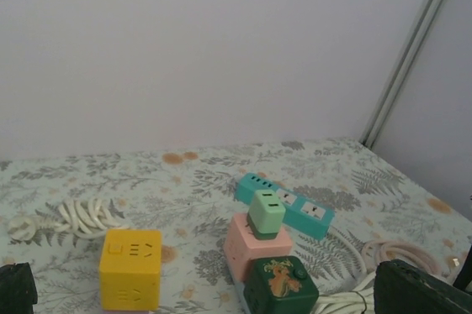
If I poke the left side of the pink block at 244,248, as seen in the image, does it move closer to the yellow cube at 129,261? Return JSON. Answer: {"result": "no"}
If the gripper pushed the pink block at 244,248 sideways away from itself, which way would the pink block at 244,248 slide, left or right, from the camera's view? Return JSON. Answer: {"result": "right"}
If the camera image is displayed rotated a half-turn, which side, left or right, would the dark green block at 281,294 be on relative to the yellow cube at 129,261? Return JSON. Answer: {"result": "left"}
